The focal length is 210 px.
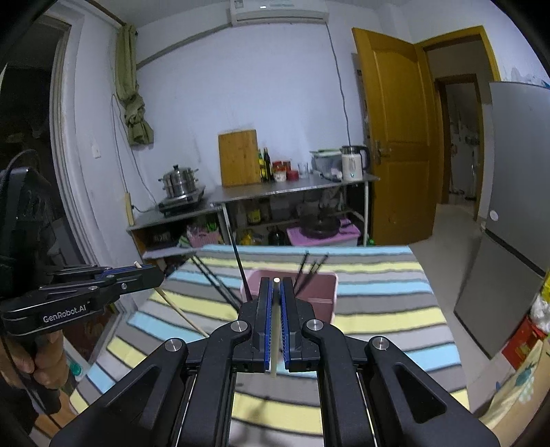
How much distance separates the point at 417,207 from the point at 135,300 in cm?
245.2

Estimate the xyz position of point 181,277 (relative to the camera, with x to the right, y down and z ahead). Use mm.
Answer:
(-281, 144, 592)

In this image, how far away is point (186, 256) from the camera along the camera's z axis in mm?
1403

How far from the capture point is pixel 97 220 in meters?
0.95

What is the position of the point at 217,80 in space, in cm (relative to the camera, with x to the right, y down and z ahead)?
(-46.1, -122.1, 136.1)

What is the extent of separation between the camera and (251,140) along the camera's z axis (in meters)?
1.54

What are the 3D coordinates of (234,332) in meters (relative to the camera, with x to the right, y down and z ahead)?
(-0.015, 0.039, 0.073)

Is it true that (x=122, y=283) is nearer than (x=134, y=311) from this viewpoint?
Yes

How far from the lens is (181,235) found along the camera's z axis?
4.822 ft

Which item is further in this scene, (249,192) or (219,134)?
(219,134)

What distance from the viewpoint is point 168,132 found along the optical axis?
1.47 meters

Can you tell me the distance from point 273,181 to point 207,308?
1311 mm

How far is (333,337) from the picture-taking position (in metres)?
0.07

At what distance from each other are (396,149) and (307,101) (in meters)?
0.82

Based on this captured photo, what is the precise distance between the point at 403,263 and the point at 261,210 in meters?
1.29

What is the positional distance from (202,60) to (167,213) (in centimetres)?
130.6

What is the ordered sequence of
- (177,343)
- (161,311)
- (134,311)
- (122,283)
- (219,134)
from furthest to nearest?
(219,134) → (134,311) → (161,311) → (122,283) → (177,343)

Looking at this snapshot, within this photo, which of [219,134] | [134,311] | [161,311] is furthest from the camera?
[219,134]

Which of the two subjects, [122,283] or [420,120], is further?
[420,120]

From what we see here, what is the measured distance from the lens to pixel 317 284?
1.103 ft

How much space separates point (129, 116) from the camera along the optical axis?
118.9cm

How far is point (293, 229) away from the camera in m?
1.70

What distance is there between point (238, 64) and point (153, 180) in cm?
122.0
